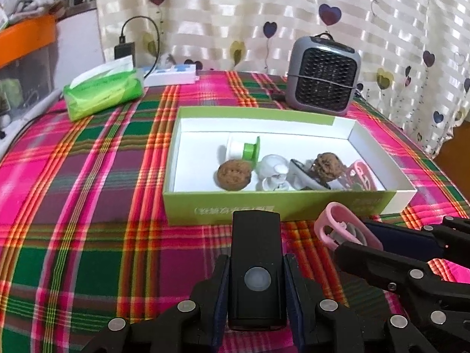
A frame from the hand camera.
[INFO] camera-nearest of the grey mini heater and the pink clip: pink clip
[INFO] farther of the round grey button and the white power strip: white power strip
[INFO] more distant: the green tissue pack or the open green box: green tissue pack
